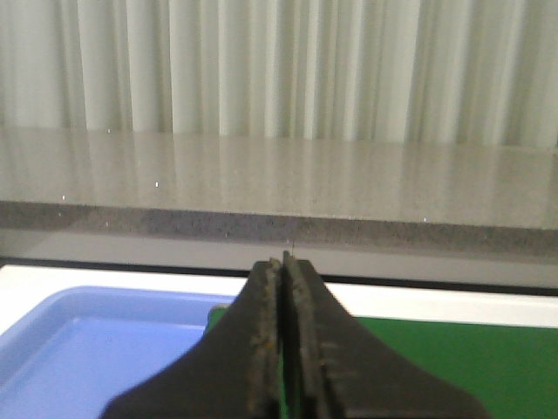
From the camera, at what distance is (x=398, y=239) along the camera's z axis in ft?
1.868

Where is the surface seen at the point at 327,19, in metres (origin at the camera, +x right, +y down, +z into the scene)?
(0.116, -0.416, 1.050)

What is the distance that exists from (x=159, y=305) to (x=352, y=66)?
78.9cm

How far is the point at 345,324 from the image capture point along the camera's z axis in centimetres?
8.1

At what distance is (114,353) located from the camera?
0.437 meters

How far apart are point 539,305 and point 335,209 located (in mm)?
282

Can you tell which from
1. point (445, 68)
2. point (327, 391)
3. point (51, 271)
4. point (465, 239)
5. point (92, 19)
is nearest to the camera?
point (327, 391)

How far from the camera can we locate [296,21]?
1070mm

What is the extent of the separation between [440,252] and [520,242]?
10.0 cm

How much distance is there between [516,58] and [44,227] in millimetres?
1037

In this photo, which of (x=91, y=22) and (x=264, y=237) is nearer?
(x=264, y=237)

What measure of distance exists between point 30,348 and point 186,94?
82.3 centimetres

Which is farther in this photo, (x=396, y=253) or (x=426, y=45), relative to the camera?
(x=426, y=45)

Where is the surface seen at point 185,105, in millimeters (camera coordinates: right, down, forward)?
(-254, -228, 1150)

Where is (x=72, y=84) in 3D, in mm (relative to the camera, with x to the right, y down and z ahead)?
(-554, -283, 1154)

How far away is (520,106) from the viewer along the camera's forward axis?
1045mm

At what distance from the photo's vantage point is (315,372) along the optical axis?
0.070 m

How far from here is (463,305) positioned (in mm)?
542

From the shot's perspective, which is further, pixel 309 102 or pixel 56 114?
pixel 56 114

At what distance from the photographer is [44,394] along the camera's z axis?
38.3 cm

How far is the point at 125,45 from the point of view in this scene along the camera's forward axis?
112.7cm

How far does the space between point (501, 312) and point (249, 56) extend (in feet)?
2.737

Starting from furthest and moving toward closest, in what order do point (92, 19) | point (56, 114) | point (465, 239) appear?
1. point (56, 114)
2. point (92, 19)
3. point (465, 239)
